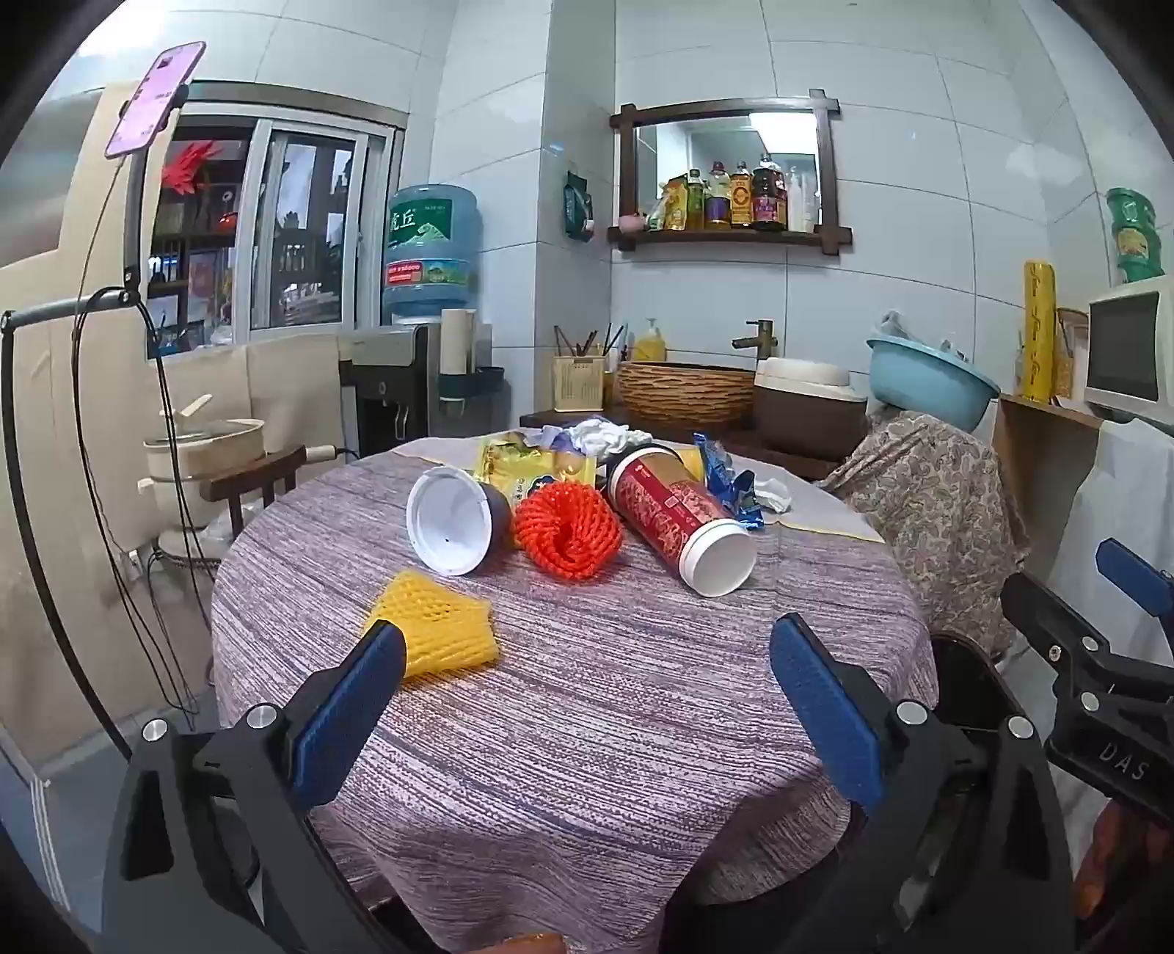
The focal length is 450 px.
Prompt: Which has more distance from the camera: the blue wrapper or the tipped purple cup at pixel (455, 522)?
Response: Probably the blue wrapper.

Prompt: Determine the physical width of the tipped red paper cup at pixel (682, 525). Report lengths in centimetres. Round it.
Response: I'd put it at 7 centimetres.

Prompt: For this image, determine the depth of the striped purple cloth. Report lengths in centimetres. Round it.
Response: Maybe 21 centimetres.

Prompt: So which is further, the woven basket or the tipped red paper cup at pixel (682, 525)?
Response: It's the woven basket.

